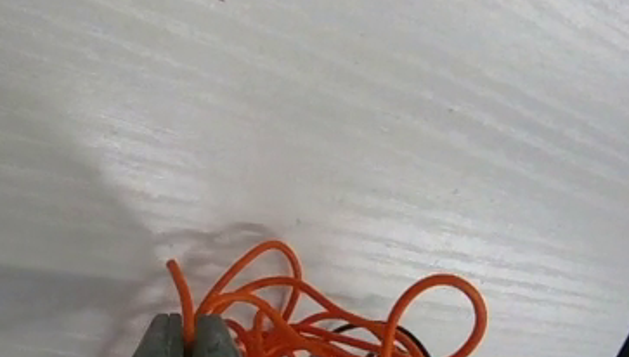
Q1. How far off is point (47, 54) from whoever took this picture? In inches, please.
A1. Around 5.2 in.

Q2. Next, the distance between point (66, 321) and point (210, 151). In inches, please.
A2. roughly 1.8 in

Q3. What is the depth value of point (250, 64)? In inches, please.
A3. I'd say 6.1 in.

Q4. distance camera point (231, 104)
In inches, please.
A4. Roughly 6.1 in from the viewpoint.

